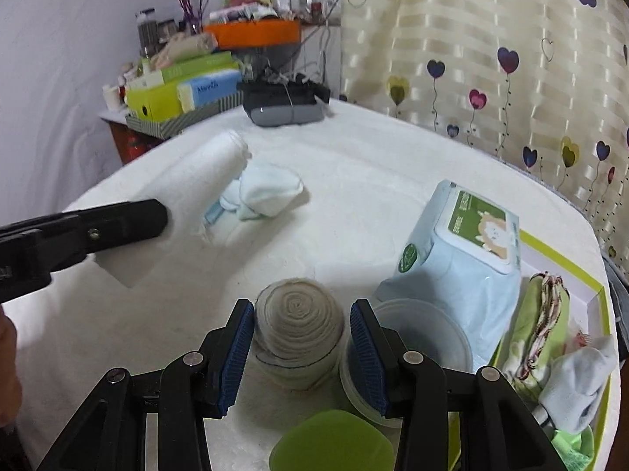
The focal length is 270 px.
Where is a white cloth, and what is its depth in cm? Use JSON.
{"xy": [263, 191], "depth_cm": 24.2}
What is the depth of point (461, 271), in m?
0.141
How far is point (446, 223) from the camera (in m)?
0.163
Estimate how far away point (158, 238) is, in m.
0.120
